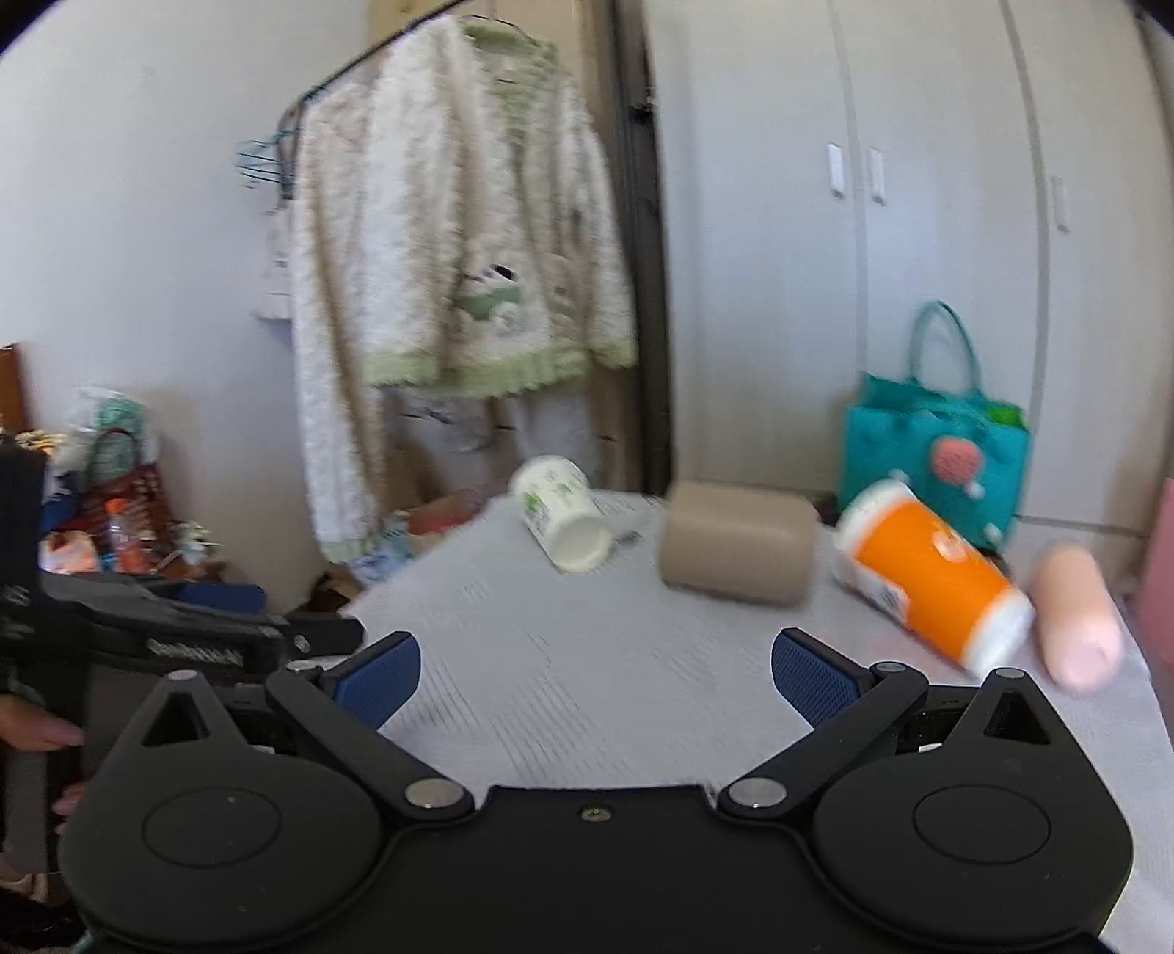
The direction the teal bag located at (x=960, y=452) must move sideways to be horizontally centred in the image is left.
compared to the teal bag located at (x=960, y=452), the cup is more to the left in this shot.
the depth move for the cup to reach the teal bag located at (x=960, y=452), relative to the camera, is farther
